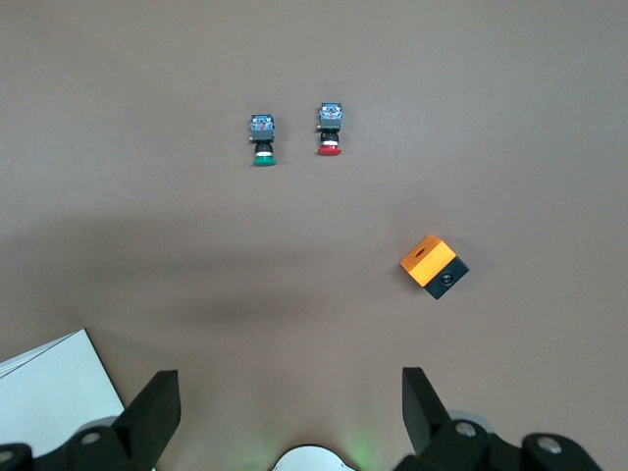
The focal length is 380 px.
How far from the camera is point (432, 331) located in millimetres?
680

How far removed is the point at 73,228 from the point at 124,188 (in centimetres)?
12.0

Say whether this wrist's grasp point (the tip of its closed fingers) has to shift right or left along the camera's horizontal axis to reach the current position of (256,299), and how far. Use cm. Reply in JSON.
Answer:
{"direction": "left", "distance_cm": 9.6}

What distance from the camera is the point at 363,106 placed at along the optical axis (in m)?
0.62

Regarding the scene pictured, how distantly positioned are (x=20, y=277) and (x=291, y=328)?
1.651ft

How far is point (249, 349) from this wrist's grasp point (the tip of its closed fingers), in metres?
0.56

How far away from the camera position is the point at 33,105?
0.64m

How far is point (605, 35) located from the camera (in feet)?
1.95

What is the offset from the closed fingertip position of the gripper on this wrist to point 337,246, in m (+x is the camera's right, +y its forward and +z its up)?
(0.047, 0.498, 0.043)

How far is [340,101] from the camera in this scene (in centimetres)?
62.4

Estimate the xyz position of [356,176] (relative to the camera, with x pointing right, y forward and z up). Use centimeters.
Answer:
(6.8, 64.2, 10.3)

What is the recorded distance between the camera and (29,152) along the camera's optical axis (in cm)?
65.0

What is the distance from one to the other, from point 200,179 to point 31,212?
0.31 metres

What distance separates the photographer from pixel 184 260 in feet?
2.21

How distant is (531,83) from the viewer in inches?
24.03

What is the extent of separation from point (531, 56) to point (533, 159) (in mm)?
163

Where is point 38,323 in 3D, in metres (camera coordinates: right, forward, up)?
(-0.514, 0.697, -0.160)

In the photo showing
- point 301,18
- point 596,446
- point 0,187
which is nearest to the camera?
point 301,18

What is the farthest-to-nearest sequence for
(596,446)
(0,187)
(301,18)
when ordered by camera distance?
(596,446) → (0,187) → (301,18)

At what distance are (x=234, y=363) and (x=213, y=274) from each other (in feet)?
0.57

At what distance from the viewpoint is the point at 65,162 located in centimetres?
65.1

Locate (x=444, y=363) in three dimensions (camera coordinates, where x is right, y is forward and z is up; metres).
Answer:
(0.233, 0.690, -0.231)

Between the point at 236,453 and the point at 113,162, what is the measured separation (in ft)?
1.93

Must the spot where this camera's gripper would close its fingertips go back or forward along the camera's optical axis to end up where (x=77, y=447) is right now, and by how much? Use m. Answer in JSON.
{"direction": "back", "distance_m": 0.063}

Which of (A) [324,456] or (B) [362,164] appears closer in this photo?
(B) [362,164]

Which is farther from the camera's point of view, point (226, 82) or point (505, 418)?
point (505, 418)
